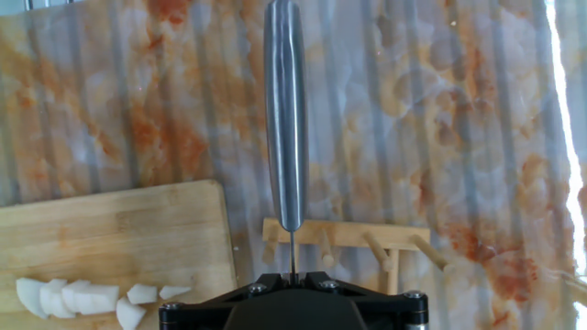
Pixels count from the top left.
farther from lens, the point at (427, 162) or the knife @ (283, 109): the point at (427, 162)
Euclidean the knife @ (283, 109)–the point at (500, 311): 14.2 inches
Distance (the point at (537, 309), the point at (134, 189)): 16.1 inches
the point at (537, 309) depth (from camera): 16.1 inches
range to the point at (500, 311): 16.1 inches
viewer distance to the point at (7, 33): 15.8 inches
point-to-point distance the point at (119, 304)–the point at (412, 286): 10.9 inches
